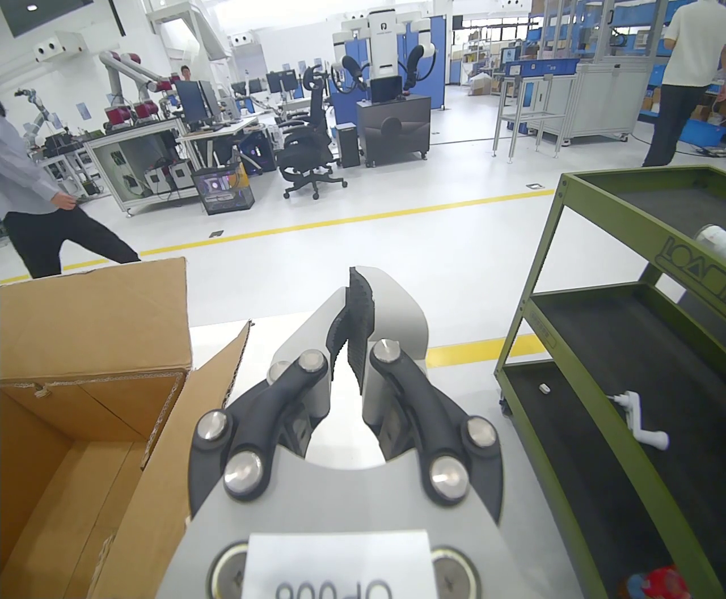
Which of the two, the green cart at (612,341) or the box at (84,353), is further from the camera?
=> the green cart
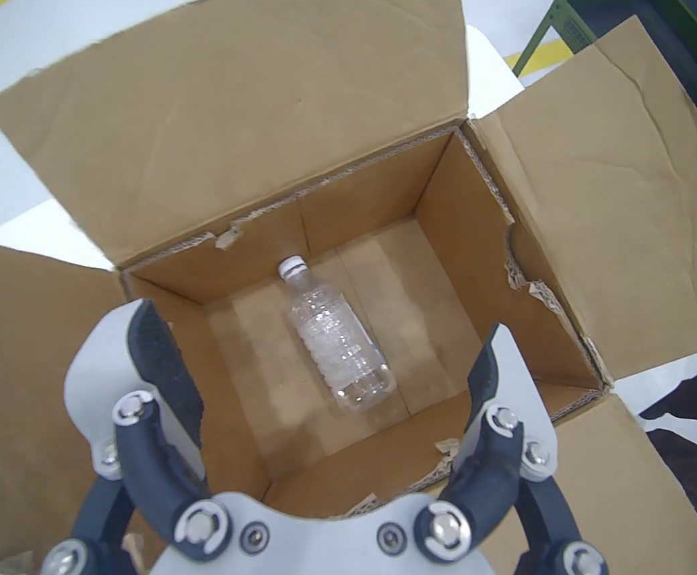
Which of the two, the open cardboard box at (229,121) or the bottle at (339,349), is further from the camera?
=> the bottle
